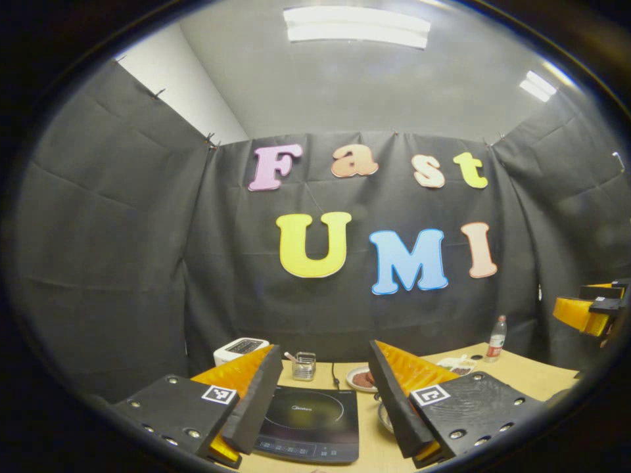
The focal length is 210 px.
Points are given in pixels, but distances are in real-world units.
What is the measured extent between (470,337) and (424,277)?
477 mm

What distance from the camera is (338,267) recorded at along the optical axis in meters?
0.922

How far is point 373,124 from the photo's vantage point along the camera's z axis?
7.445ft

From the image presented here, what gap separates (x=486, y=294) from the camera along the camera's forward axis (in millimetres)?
781

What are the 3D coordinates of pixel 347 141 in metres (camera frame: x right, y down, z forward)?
(0.189, -0.667, 1.165)

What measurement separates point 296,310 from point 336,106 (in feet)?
8.088

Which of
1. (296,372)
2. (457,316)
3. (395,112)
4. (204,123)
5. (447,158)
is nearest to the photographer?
(296,372)

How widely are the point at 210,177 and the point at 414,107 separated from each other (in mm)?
2366

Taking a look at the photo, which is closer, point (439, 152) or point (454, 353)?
point (454, 353)

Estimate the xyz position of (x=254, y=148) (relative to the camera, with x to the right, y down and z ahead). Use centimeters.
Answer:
(-40.5, -64.5, 121.5)

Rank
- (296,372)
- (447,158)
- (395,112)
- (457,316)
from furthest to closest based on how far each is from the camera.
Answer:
(395,112)
(447,158)
(457,316)
(296,372)

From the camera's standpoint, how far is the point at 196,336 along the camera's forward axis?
0.866m

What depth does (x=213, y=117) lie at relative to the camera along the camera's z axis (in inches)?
67.15

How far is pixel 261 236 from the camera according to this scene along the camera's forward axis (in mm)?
999

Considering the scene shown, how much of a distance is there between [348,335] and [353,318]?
9.7 centimetres

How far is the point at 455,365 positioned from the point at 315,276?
0.764m

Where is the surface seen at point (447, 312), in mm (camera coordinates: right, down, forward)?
(627, 414, 800)

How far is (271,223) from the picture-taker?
1015 millimetres

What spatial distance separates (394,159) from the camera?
1076 mm

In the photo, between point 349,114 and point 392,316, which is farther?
point 349,114

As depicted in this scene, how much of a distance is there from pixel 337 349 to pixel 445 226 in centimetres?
86.4

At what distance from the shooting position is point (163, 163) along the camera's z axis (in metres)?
0.855

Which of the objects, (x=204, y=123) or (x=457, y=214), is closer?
(x=457, y=214)
